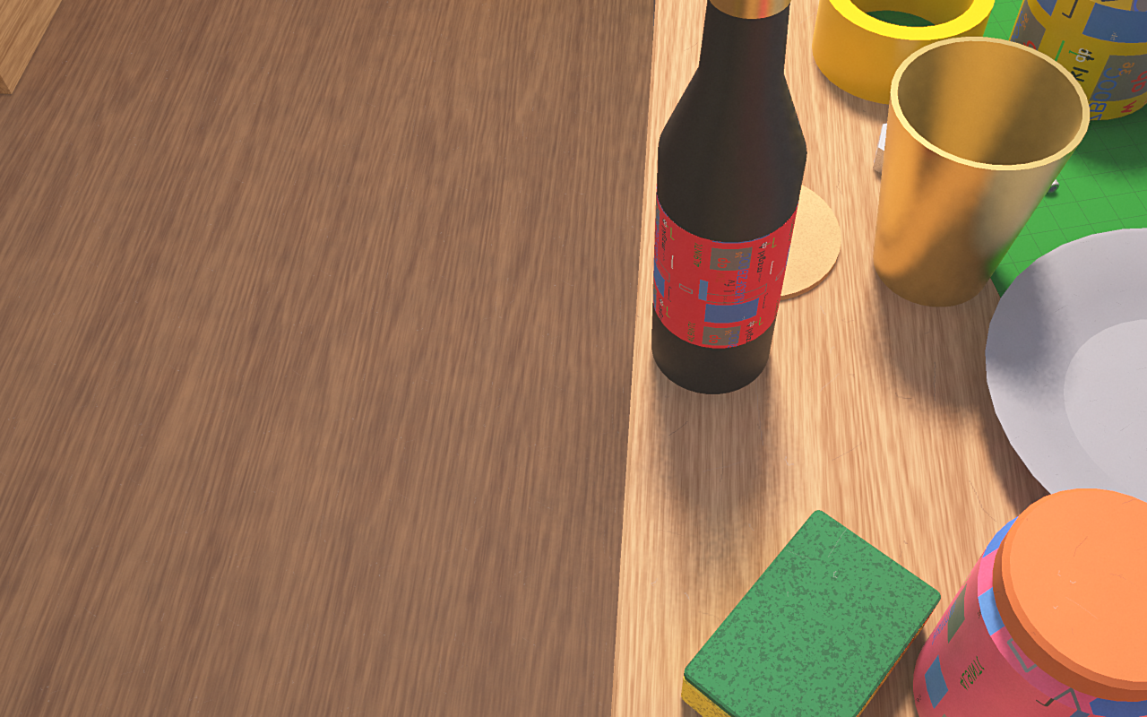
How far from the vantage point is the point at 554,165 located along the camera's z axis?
74.55 inches

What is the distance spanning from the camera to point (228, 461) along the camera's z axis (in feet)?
5.203

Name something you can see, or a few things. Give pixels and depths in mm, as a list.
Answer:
- sponge [811, 631]: 438 mm

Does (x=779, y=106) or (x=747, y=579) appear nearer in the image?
(x=779, y=106)

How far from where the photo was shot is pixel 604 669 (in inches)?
54.81

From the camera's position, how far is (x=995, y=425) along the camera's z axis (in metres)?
0.526

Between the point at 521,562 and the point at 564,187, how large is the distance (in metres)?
0.684

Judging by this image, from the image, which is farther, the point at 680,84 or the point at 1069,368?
the point at 680,84

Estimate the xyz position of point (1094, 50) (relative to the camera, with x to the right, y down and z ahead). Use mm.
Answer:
(281, -166, 592)

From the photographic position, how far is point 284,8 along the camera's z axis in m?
2.162

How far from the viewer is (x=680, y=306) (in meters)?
0.494

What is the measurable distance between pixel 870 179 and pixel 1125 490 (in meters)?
0.217

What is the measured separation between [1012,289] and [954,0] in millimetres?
222

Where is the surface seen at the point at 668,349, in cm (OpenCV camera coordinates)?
(4.6, -0.5, 52.8)

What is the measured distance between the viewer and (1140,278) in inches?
21.85

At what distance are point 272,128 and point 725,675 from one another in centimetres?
173.9

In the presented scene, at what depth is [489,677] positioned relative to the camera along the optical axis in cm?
139.3

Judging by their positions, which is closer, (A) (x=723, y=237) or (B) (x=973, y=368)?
(A) (x=723, y=237)
